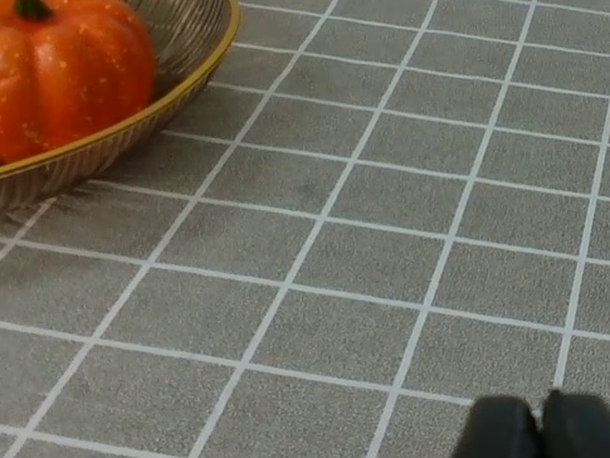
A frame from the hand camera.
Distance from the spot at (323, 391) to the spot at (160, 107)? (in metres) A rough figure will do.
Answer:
My estimate is 0.13 meters.
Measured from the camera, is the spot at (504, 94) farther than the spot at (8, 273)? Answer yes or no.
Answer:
Yes
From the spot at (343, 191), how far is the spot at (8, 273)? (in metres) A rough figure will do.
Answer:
0.12 meters or so.
